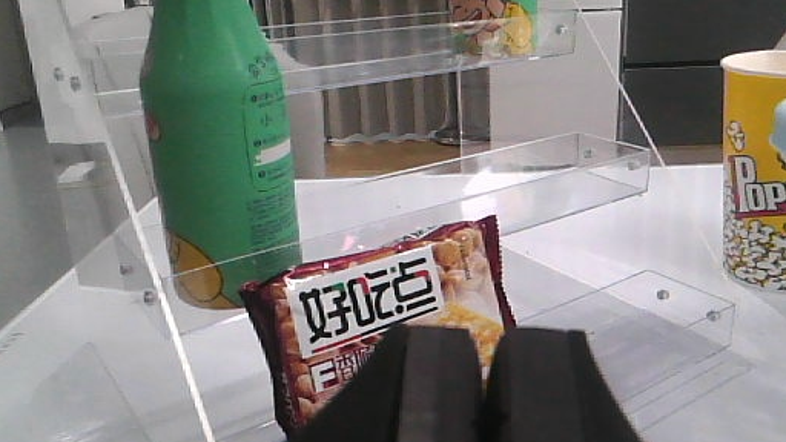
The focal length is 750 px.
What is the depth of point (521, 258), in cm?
69.3
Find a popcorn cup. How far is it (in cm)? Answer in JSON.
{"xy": [765, 201], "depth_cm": 58.4}
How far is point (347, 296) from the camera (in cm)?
36.0
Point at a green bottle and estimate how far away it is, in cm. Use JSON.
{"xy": [212, 79], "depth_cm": 34.3}
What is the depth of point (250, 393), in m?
0.49
